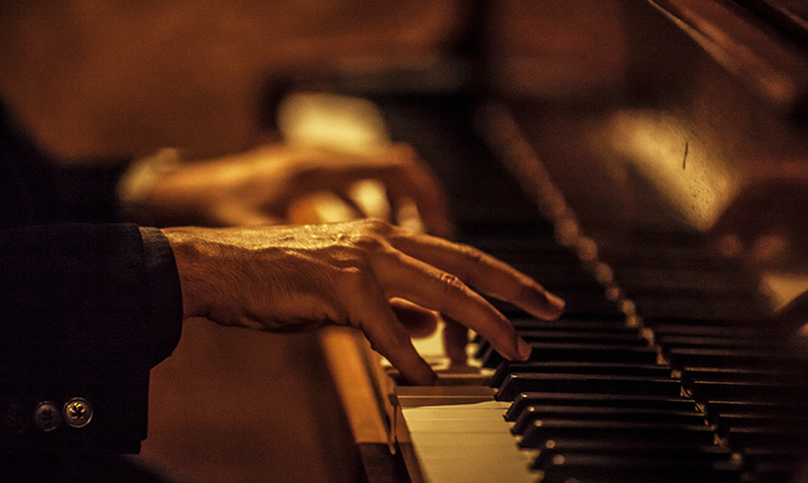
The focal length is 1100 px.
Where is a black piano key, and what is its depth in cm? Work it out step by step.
Position in the image: (630, 449)
Edges: (538, 449), (735, 456)
Apparent span = √((735 - 538)² + (456 - 449)²) = 197 px
Actual span ≈ 9.0 cm
Distance from the camera = focal length · actual span / apparent span = 1100 · 9.0 / 197 = 50.3 cm
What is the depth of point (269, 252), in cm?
57.1
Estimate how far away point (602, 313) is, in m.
0.644
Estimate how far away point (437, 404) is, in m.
0.550
